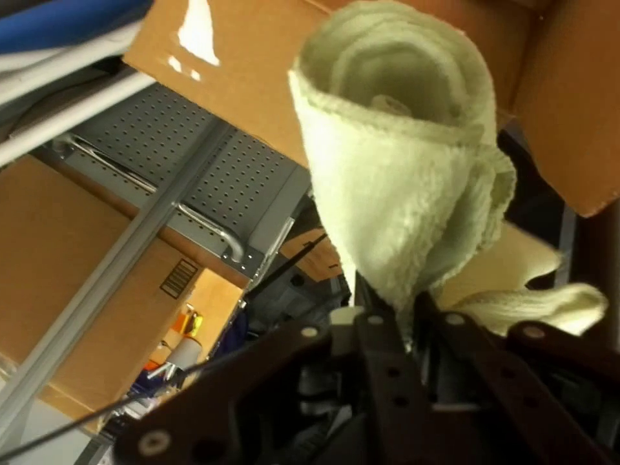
Can you tell how far the spot at (72,19) is from the camera?
A) 1130 mm B) 6587 mm C) 3660 mm D) 2034 mm
A
How far is the spot at (286,79) from where the picture was taken?
A) 3120 mm B) 1499 mm C) 720 mm D) 346 mm
D
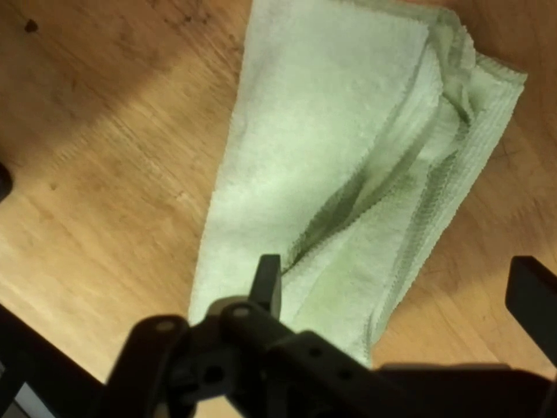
Can you tell how far the spot at (256,258) is from the camera?
A) 200 mm B) 132 mm
A
How far is the spot at (204,291) from where the picture was taken?
A) 440 mm B) 219 mm
B
